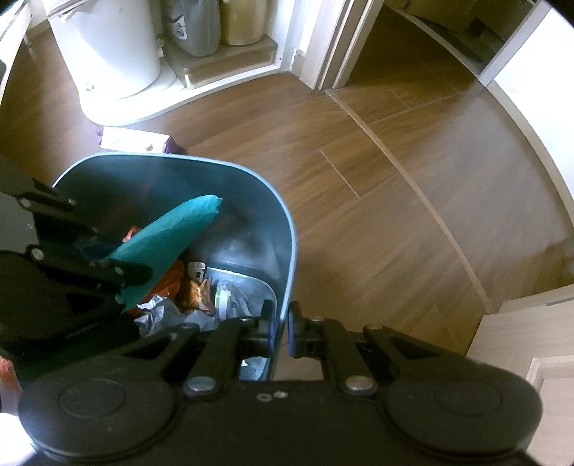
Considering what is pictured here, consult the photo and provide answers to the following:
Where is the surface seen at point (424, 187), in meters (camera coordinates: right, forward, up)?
(0.284, 0.467, 0.165)

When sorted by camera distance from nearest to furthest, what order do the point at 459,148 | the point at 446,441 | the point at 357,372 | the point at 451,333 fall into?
the point at 446,441
the point at 357,372
the point at 451,333
the point at 459,148

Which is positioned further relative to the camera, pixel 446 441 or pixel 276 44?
pixel 276 44

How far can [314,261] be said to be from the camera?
41.1 cm

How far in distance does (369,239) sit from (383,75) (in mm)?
480

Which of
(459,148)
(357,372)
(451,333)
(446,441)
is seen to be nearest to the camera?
(446,441)

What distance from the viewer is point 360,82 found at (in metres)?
0.52

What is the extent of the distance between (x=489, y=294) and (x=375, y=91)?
511mm

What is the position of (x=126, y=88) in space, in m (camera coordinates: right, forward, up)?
(-0.338, 0.449, 0.413)

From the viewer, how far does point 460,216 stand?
1.521 ft

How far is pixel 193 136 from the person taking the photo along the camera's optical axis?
1.469ft

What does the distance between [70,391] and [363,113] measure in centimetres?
61.7

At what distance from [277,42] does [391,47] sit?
1.352ft

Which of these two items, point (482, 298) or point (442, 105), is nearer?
point (482, 298)

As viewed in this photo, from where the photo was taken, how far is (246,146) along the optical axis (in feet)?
1.48

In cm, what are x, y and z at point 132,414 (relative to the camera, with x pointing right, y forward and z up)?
(-3.1, 4.8, -3.0)

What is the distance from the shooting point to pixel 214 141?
0.45m

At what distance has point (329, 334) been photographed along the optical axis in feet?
0.32

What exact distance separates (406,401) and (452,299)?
18.22 inches

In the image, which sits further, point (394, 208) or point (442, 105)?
point (442, 105)

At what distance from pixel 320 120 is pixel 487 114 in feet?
2.09

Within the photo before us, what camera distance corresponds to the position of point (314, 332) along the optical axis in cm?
11.0

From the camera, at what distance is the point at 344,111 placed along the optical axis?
1.611ft
